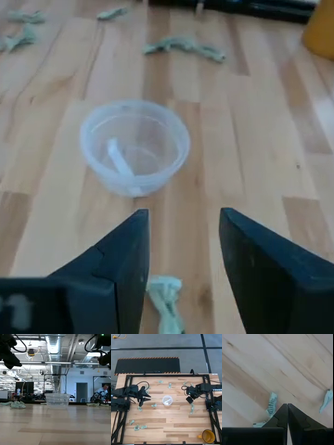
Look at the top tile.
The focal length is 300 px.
Euclidean distance to the sachet at (164, 299) from fingertips = 16.8 cm
